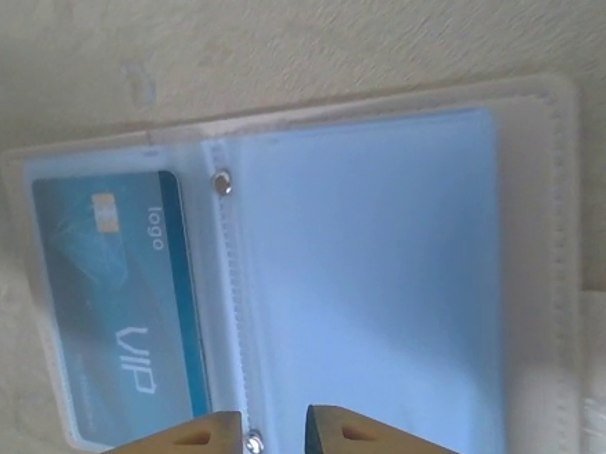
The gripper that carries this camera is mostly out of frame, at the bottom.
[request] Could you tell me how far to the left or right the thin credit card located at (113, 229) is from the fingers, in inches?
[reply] left 1.8
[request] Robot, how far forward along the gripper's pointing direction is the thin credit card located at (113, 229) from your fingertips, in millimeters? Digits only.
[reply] 68
